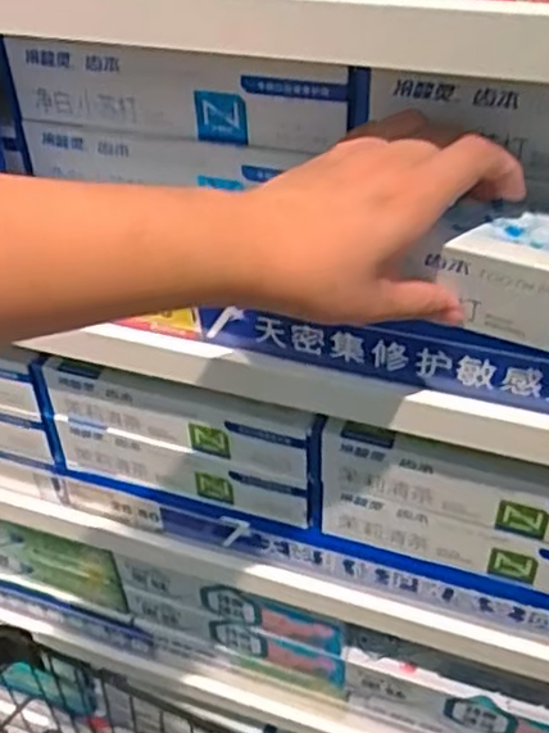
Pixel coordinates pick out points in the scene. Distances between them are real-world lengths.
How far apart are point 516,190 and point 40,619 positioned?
0.71m

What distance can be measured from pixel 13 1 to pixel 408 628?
513 mm

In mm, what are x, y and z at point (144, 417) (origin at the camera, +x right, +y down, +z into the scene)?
(-100, 40, 622)

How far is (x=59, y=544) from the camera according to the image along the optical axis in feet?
2.58

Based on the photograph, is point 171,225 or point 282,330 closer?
point 171,225

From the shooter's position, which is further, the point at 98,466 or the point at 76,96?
the point at 98,466

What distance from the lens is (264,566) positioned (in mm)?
669

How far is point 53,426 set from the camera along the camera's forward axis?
0.67 metres

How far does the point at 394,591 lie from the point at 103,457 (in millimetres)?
258

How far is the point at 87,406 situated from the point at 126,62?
0.27 m

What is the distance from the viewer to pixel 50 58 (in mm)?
509

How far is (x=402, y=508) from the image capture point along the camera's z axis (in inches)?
23.02

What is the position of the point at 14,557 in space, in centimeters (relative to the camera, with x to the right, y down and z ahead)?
(-27.1, 20.0, 84.1)

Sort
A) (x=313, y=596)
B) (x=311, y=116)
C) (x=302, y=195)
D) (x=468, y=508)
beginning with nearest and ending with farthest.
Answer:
(x=302, y=195) < (x=311, y=116) < (x=468, y=508) < (x=313, y=596)

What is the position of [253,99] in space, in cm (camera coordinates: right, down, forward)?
(-1.3, -15.9, 48.2)

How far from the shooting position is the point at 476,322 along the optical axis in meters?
0.44

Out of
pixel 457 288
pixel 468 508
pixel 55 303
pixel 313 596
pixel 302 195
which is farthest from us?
pixel 313 596

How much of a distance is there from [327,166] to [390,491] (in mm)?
258

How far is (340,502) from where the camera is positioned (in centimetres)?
60.6

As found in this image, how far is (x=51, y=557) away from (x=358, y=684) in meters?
0.32

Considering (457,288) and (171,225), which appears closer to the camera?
(171,225)

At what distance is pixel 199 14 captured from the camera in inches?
14.86

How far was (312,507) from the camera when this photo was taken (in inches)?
24.43
